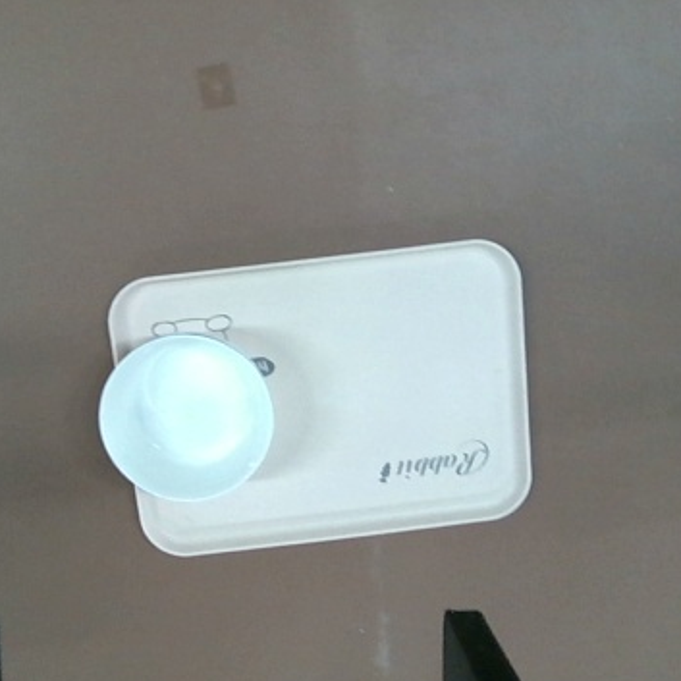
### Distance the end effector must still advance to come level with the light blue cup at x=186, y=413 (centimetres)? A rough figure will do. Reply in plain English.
39 cm more.

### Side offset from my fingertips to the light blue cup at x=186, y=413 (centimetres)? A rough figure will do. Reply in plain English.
Roughly 5 cm left.

